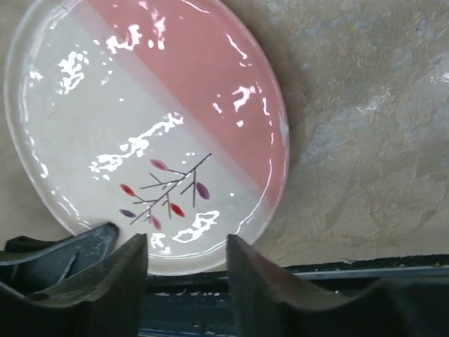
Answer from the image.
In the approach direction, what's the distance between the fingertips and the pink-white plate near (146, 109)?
9.8 centimeters.
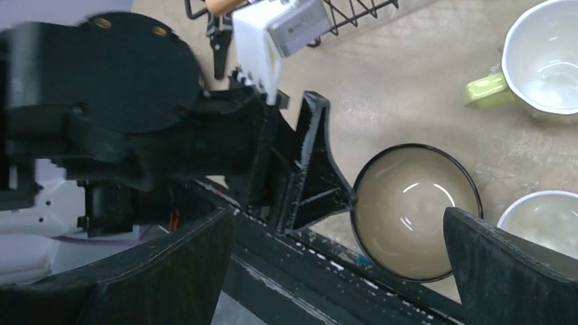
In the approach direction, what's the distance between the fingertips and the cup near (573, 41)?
16.0 centimeters.
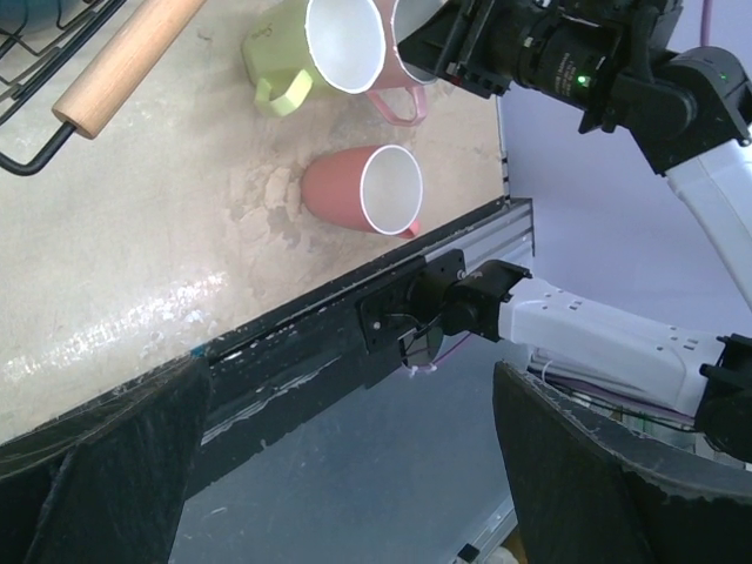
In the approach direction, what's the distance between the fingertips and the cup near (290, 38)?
31.2 centimeters.
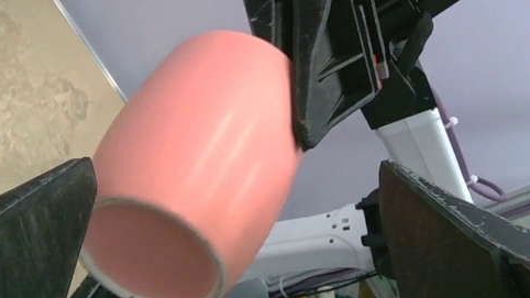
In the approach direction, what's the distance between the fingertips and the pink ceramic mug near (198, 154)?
1.0 centimeters.
